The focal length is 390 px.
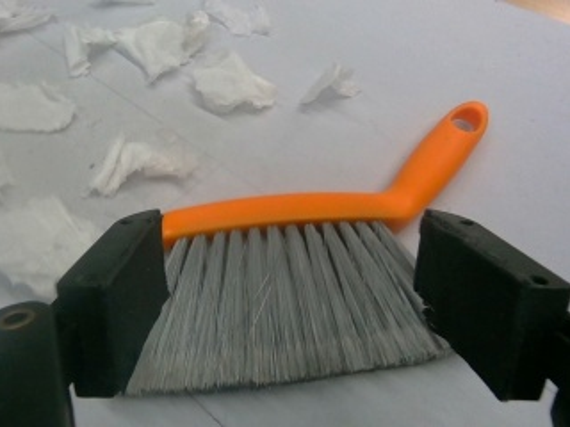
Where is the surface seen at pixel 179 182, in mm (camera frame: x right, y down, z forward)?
(-55, -16, 198)

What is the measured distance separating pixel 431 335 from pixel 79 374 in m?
0.130

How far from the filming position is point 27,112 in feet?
0.696

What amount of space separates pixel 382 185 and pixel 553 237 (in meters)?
0.088

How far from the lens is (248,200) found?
0.578 feet

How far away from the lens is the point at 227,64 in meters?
0.239

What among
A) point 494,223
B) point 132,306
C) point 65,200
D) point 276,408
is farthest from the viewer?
point 494,223

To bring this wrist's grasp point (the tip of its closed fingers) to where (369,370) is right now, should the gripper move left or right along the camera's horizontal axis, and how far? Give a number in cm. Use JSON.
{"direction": "right", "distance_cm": 3.3}

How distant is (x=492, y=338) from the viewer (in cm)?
7.8

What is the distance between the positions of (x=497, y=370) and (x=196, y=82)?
0.214m

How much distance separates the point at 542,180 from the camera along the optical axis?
0.743ft

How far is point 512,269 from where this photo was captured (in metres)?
0.074

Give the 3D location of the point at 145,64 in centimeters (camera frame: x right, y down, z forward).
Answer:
(-9.1, -9.6, 24.3)

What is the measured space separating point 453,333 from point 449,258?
0.054 ft

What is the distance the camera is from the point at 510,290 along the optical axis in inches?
2.87

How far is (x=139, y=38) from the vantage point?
0.827ft

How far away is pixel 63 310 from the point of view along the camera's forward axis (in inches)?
2.53

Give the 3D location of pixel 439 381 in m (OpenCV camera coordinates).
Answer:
(0.061, 0.067, 0.158)

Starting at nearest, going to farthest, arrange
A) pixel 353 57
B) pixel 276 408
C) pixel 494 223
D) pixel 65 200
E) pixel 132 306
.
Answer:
pixel 132 306
pixel 276 408
pixel 65 200
pixel 494 223
pixel 353 57

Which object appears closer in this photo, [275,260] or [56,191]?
[275,260]

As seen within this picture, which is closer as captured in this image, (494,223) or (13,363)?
(13,363)

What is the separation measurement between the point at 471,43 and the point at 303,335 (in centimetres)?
26.7

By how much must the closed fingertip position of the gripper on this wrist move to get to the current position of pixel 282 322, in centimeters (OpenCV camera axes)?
(-0.1, 3.6, 3.7)

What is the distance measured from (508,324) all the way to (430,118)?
0.197 metres

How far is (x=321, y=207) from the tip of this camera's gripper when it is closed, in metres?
0.066

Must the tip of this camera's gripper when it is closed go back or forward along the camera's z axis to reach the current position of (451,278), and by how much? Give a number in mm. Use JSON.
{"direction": "back", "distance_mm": 25}

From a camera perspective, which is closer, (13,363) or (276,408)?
(13,363)
